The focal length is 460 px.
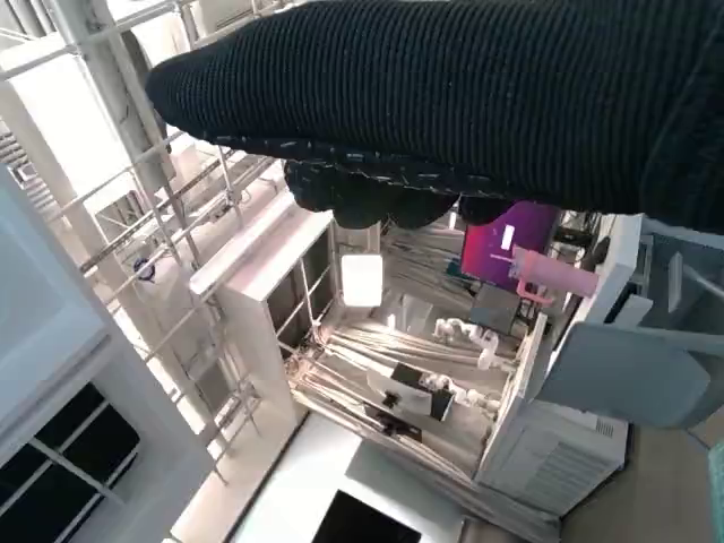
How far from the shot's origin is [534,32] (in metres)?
0.061

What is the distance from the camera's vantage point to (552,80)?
0.199ft

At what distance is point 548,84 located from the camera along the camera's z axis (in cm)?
6.1

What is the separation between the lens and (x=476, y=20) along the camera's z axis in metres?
0.064

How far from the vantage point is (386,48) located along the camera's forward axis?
0.221ft

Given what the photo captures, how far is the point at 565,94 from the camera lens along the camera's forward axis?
6.1 centimetres

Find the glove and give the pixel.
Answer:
(453, 101)
